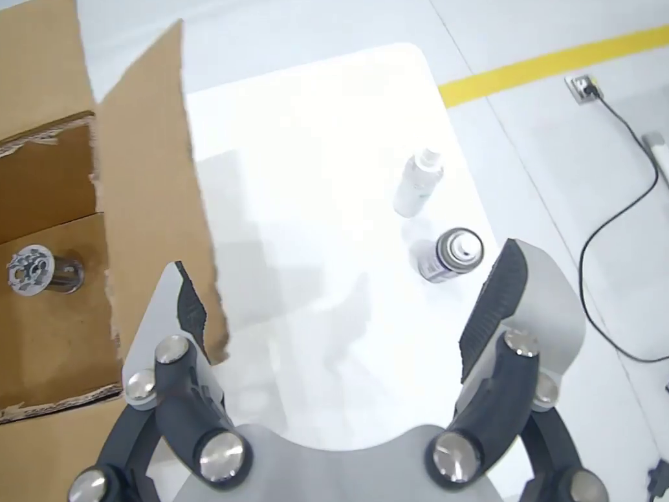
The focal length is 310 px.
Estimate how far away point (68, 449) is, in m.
0.188
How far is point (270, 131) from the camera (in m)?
0.425
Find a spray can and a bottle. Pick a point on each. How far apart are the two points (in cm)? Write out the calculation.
Spray can: at (451, 254), depth ~ 28.8 cm
Bottle: at (419, 182), depth ~ 31.4 cm
Offset in the image plane ~ 7.4 cm
Depth offset = 31.4 - 28.8 = 2.6 cm
Distance = sqrt(offset in the image plane**2 + depth offset**2) = sqrt(7.4**2 + 2.6**2) = 7.8 cm
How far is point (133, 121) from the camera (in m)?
0.219
